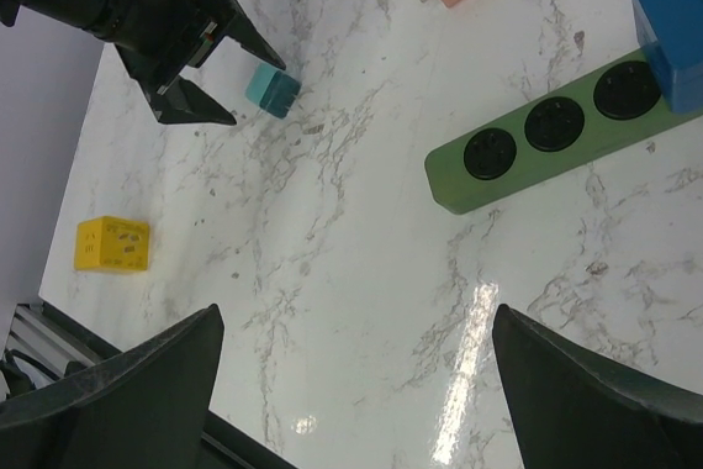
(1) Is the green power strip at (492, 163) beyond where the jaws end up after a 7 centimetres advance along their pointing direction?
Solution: yes
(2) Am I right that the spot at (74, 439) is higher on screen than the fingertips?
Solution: no
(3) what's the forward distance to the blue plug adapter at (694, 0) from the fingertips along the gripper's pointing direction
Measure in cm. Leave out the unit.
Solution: 15
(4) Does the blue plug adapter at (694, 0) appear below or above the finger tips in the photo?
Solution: above
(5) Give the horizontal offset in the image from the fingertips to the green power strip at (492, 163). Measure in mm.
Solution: 91 to the right
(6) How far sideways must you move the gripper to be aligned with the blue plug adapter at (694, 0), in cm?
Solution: 16 to the right
